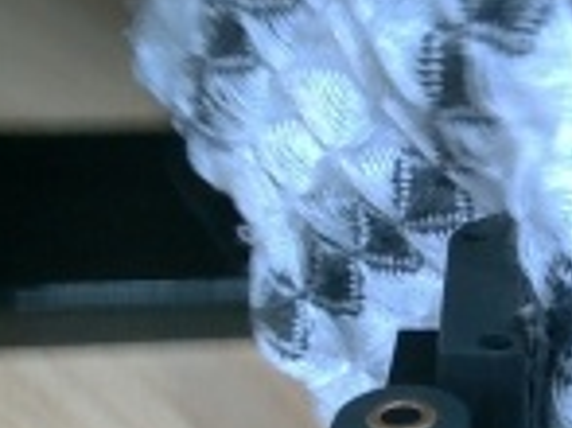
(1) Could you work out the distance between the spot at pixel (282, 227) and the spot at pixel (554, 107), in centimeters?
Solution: ~3.8 cm
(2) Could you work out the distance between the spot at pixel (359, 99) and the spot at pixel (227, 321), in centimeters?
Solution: ~5.3 cm
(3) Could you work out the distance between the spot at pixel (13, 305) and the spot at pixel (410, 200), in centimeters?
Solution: ~8.0 cm
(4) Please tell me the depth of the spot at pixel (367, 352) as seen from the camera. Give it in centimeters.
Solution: ~9.7 cm
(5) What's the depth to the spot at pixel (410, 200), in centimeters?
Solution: ~9.5 cm
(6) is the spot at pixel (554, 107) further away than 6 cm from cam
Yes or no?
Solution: yes
